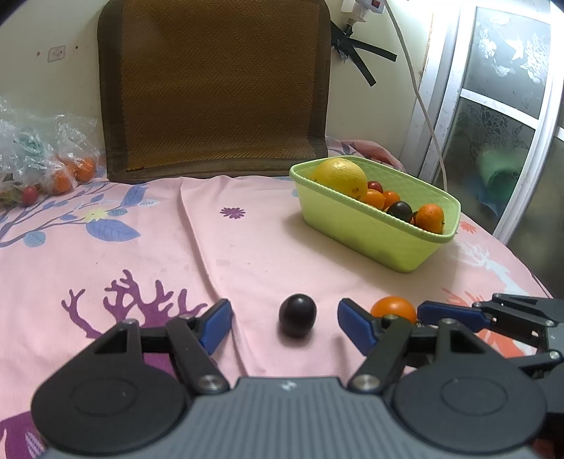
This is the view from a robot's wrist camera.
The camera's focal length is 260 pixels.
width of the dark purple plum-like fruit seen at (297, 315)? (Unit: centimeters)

About 2.2 cm across.

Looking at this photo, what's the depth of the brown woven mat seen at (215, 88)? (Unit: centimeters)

That's 33.7 cm.

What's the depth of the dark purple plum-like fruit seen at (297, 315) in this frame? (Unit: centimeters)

14.6 cm from the camera.

